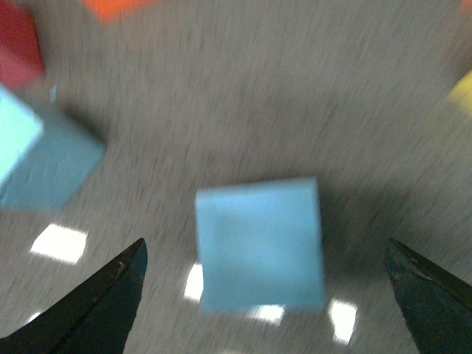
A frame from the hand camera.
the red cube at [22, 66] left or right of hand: left
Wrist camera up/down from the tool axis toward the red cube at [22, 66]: up
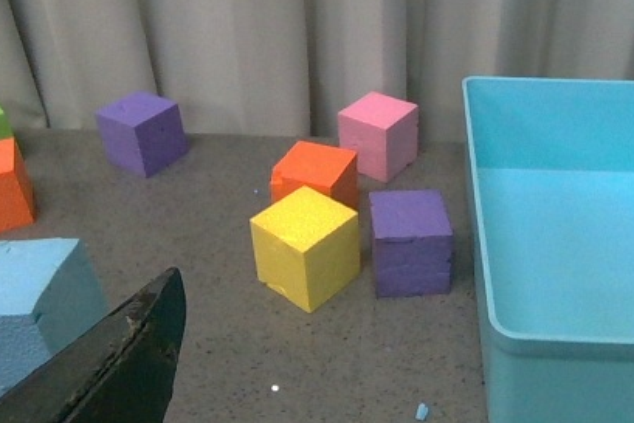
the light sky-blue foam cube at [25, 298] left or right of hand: left
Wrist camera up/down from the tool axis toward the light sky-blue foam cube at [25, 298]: down
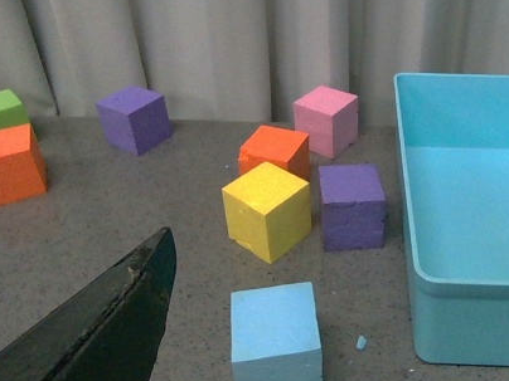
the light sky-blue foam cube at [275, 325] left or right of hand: left
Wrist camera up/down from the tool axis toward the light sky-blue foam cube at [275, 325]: down
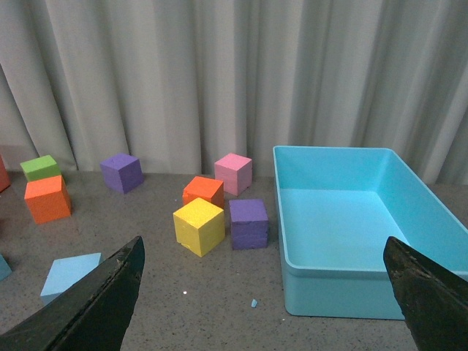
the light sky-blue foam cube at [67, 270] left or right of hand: left
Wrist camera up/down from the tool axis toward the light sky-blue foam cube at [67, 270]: down
